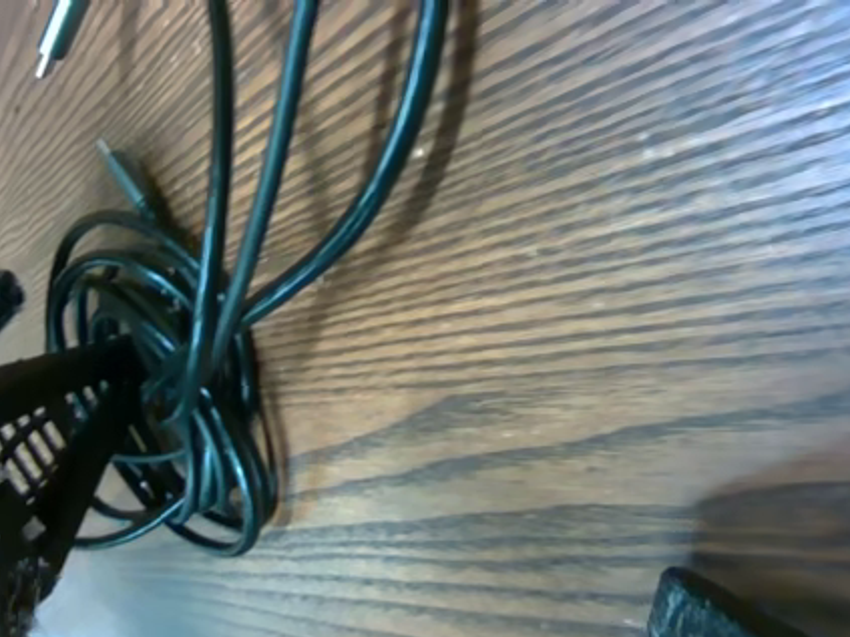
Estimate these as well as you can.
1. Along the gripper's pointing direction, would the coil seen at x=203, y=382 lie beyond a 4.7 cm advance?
Yep.
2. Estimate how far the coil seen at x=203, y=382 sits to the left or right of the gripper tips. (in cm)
Left: 3.8 cm.
